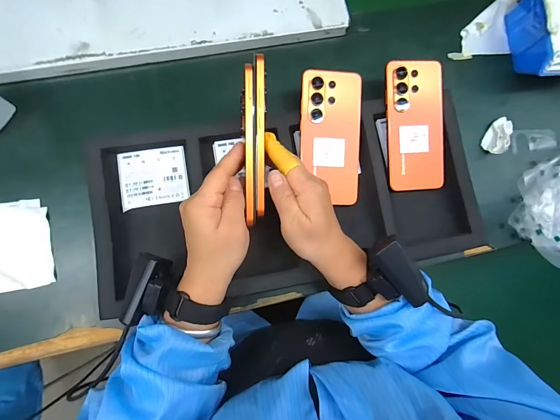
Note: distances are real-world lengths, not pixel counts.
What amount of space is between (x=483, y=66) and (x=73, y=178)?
59.7cm

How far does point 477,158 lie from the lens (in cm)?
43.6

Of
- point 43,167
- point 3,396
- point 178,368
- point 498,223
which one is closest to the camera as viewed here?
point 178,368

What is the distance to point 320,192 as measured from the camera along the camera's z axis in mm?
298

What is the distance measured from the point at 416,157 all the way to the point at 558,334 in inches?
25.64

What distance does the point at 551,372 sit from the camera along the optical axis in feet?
2.35

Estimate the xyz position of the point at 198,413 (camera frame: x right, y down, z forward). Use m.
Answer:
(-0.078, 0.195, 0.288)

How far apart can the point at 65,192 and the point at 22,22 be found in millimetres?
221

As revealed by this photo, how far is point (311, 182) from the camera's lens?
0.30 meters

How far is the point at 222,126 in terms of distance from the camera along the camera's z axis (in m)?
0.40

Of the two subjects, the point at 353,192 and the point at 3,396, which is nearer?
the point at 353,192

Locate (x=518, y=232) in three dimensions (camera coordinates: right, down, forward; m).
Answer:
(0.345, 0.032, 0.434)

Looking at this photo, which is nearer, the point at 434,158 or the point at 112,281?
the point at 112,281

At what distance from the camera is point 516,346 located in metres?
0.77

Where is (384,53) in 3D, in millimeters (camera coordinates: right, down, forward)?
(154, -230, 441)

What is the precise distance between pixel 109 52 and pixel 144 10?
73 millimetres

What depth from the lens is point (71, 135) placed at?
1.252ft

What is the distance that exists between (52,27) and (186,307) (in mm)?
390

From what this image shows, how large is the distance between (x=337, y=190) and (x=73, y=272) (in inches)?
13.45

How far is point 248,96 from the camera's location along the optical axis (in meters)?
0.30

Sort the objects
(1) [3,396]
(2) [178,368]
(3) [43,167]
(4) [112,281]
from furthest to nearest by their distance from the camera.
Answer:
(1) [3,396]
(3) [43,167]
(4) [112,281]
(2) [178,368]

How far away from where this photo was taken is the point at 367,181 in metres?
0.39

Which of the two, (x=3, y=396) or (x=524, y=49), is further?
(x=3, y=396)
